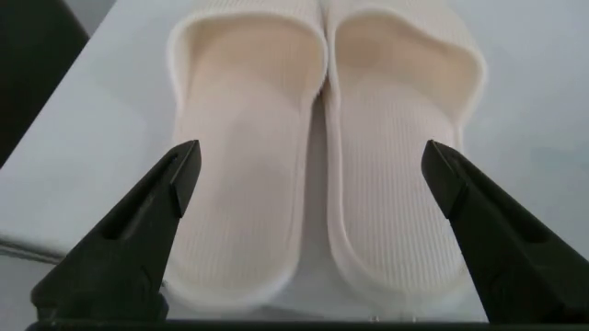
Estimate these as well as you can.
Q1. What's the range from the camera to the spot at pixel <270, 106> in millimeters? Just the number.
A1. 241

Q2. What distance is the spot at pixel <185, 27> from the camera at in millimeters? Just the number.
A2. 235

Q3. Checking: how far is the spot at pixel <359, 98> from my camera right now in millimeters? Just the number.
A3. 243

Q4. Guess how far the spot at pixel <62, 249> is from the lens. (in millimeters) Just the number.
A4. 206

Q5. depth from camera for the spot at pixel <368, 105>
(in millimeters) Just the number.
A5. 241

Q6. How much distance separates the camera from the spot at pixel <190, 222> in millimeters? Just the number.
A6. 204

